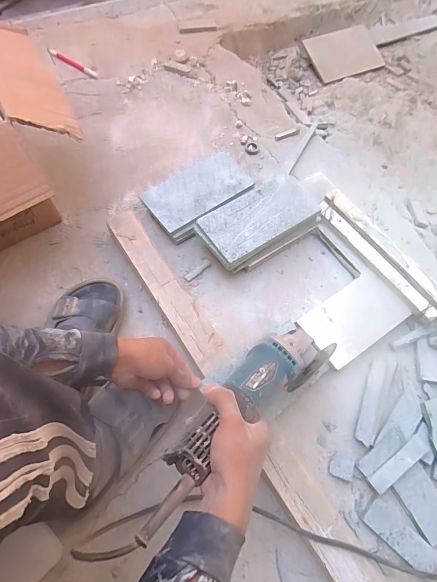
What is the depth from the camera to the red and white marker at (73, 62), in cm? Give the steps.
Edges: (48, 49), (98, 77)
Actual span across the line of sight ≈ 13.8 cm
Span in the image = √((98 − 48)² + (77 − 49)²) = 57 px
Focal length ≈ 350 px
Depth = focal length × actual span ÷ span in the image = 350 × 13.8 ÷ 57 = 84.7 cm
